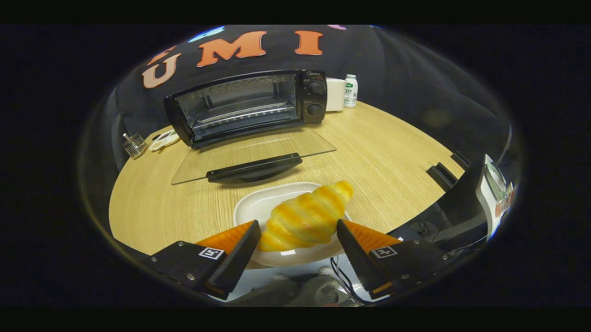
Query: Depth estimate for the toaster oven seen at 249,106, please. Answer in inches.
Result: 14.7 inches
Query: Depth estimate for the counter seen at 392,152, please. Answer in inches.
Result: 12.7 inches
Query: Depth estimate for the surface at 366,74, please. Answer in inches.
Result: 27.8 inches
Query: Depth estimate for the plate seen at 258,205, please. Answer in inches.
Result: 8.5 inches
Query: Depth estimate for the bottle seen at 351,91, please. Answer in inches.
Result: 19.7 inches
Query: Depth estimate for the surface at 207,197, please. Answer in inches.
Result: 9.1 inches
